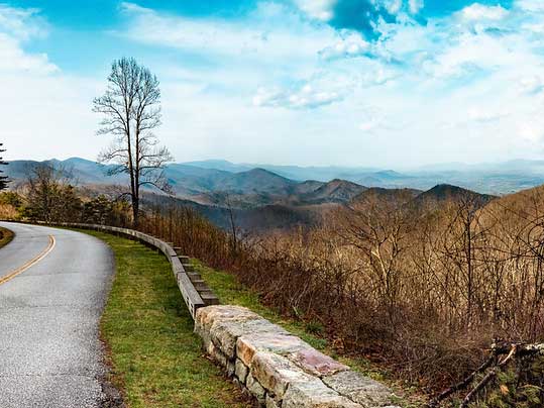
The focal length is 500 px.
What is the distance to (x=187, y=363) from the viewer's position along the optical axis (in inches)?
266

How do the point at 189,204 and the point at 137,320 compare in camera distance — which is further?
the point at 189,204

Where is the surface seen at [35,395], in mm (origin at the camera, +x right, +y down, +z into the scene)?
(-2551, 2071, 5482)

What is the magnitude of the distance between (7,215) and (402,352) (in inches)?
2945

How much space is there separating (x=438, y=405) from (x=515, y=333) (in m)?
1.57

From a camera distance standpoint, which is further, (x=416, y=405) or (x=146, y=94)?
(x=146, y=94)

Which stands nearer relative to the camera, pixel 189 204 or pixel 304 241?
pixel 304 241

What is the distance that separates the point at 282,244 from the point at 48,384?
8.77 meters

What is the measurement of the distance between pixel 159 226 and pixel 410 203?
15.1m

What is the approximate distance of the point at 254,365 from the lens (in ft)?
17.8

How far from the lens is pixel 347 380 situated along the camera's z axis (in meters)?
4.53

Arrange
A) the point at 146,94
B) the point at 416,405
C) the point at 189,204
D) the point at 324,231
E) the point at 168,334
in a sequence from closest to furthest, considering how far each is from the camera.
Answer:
the point at 416,405, the point at 168,334, the point at 324,231, the point at 189,204, the point at 146,94

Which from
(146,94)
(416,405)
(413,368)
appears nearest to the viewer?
(416,405)

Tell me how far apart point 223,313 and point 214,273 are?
6257mm

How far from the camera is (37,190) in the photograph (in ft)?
204

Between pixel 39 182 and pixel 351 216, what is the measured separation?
190 ft

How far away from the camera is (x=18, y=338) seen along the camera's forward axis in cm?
766

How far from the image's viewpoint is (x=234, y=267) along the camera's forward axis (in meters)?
14.0

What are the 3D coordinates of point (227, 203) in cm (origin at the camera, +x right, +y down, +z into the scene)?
(-138, -1, 1565)

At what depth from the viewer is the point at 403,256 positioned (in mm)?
10437

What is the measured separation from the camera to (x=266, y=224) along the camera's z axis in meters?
22.6

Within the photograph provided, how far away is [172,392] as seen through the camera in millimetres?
5712

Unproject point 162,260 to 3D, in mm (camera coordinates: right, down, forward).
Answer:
(-3819, 1972, 17649)
